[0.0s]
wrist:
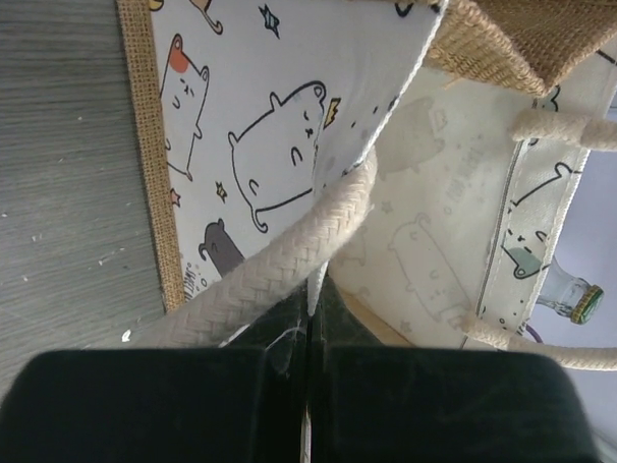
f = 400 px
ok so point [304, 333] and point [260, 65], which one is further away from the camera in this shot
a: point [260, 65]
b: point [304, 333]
a: point [260, 65]
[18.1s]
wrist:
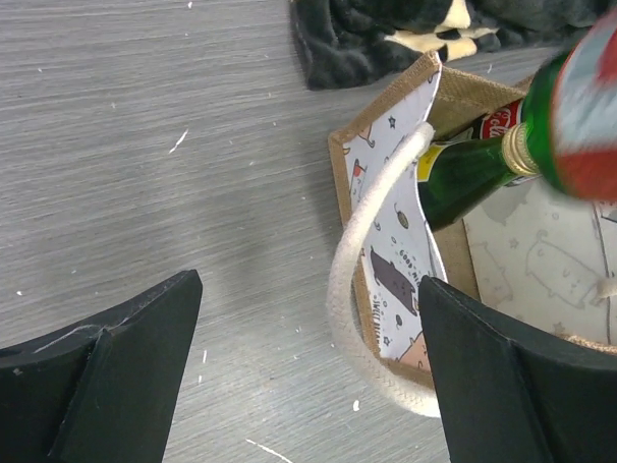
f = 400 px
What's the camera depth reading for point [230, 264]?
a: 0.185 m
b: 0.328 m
b: 0.328 m
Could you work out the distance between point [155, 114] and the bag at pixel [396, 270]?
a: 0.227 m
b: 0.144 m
a: 0.227 m
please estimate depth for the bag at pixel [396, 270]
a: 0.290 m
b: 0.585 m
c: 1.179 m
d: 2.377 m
a: 0.290 m
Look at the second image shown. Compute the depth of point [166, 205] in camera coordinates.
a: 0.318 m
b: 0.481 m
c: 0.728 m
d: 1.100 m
a: 0.318 m
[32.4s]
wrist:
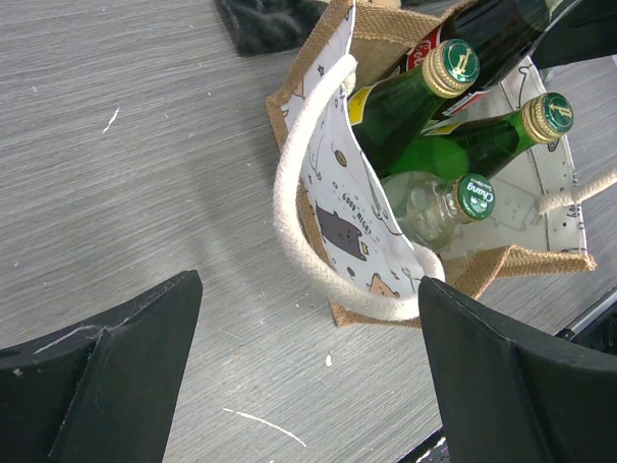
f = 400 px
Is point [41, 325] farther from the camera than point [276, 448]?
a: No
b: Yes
a: No
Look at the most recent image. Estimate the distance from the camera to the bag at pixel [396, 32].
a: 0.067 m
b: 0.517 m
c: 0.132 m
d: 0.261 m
d: 0.261 m
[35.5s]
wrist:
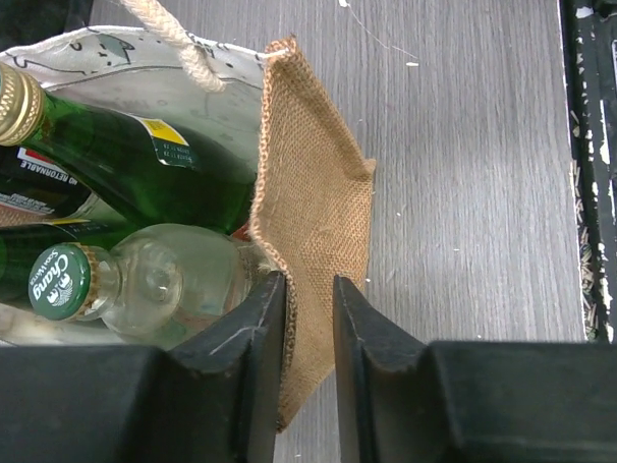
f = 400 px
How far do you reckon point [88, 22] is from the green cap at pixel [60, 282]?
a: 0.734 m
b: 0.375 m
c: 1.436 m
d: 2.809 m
b: 0.375 m
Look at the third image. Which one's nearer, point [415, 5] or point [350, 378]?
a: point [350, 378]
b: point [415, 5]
a: point [350, 378]
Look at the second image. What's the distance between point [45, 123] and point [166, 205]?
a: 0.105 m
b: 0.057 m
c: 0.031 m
a: 0.105 m
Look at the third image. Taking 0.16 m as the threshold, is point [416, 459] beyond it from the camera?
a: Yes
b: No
a: Yes
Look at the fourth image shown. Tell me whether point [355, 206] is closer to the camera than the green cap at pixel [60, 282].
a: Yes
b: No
b: No
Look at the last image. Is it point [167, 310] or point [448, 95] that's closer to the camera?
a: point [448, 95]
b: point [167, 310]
b: point [167, 310]
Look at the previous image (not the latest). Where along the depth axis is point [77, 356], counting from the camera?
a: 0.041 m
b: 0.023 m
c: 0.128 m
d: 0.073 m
d: 0.073 m
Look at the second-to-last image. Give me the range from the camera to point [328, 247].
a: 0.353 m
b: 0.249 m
a: 0.353 m
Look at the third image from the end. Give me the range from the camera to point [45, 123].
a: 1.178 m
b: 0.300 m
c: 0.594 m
b: 0.300 m
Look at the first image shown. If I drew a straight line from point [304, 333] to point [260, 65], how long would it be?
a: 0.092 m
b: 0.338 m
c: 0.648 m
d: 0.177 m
a: 0.092 m
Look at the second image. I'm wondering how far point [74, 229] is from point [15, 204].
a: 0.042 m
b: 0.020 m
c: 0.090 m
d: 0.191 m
a: 0.042 m
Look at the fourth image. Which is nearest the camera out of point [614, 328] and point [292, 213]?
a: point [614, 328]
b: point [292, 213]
b: point [292, 213]
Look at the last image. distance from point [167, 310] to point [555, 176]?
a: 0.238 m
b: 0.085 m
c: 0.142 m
a: 0.238 m
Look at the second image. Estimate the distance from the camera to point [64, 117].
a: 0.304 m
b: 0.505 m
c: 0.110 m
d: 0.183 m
a: 0.304 m
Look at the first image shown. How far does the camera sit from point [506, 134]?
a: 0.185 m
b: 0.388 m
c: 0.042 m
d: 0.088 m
a: 0.185 m
